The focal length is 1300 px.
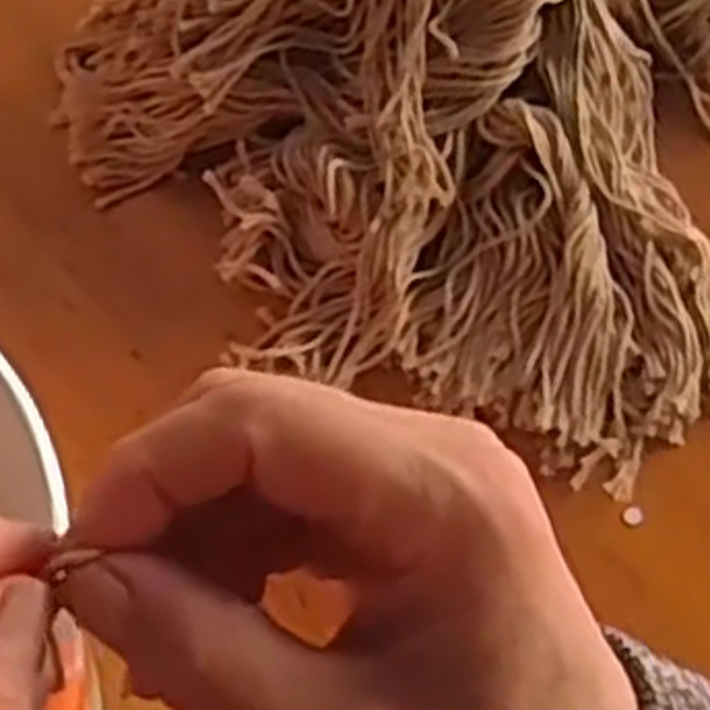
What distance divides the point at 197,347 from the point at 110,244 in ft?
0.175

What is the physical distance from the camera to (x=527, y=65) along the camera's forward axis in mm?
449

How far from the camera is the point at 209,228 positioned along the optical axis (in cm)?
45.5

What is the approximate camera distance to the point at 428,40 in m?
0.433

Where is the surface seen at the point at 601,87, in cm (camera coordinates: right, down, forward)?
(8.6, -9.3, 44.6)

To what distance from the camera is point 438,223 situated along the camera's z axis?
43.3 centimetres

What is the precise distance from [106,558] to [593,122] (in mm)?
280

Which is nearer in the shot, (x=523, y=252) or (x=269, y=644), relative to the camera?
(x=269, y=644)

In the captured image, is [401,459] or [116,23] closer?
[401,459]

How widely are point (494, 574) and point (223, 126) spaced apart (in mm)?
272

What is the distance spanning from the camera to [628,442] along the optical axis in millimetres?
411

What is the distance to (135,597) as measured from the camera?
0.697 feet

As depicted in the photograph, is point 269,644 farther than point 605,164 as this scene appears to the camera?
No

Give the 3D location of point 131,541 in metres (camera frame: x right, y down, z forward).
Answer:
(-0.037, 0.030, 0.216)

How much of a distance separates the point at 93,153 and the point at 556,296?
0.562 feet

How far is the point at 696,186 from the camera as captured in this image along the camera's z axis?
0.457m

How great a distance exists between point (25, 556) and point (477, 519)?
0.074 m

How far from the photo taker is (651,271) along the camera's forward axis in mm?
427

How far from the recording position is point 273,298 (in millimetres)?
437

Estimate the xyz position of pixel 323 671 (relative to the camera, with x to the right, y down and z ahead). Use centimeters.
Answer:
(-0.5, 5.1, 21.4)

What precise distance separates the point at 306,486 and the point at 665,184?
28.2cm
